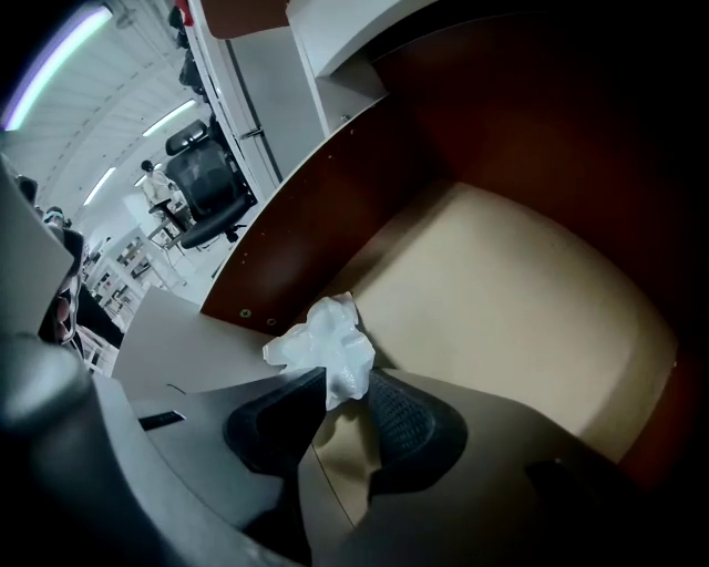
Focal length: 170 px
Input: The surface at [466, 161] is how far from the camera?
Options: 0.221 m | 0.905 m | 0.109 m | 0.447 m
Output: 0.109 m
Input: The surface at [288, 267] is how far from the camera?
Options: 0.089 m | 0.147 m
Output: 0.147 m
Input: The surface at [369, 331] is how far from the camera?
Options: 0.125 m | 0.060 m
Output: 0.125 m
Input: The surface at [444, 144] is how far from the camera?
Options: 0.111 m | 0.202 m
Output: 0.111 m
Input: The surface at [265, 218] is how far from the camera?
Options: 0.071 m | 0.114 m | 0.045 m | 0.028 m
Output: 0.114 m
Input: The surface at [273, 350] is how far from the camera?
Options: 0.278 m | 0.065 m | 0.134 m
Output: 0.134 m
